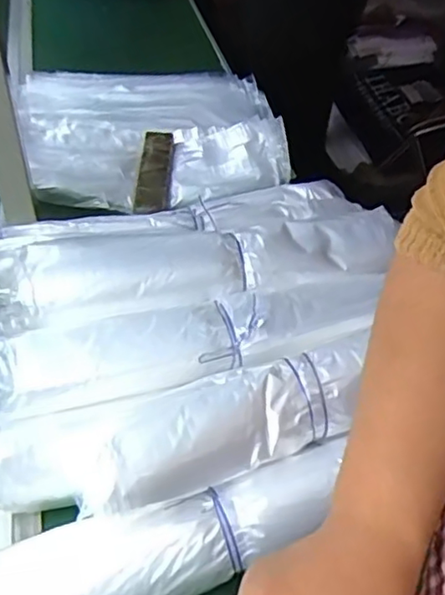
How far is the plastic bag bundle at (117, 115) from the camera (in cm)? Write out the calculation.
Edge pixels: (21, 144), (287, 144)
Real size ≈ 38.3 cm
Size in the image = 287 - 21 = 266 px
Focal length ≈ 610 px
Distance from the camera = focal length * real size / size in the image = 610 * 38.3 / 266 = 87.8 cm
